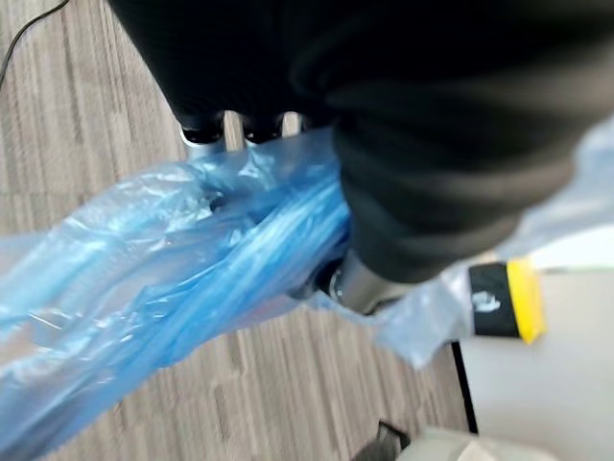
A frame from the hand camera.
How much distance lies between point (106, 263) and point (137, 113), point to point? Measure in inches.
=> about 24.7 inches
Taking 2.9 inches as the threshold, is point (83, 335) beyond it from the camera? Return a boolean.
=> true
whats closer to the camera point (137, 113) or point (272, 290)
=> point (272, 290)
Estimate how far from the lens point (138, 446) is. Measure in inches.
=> about 21.4 inches
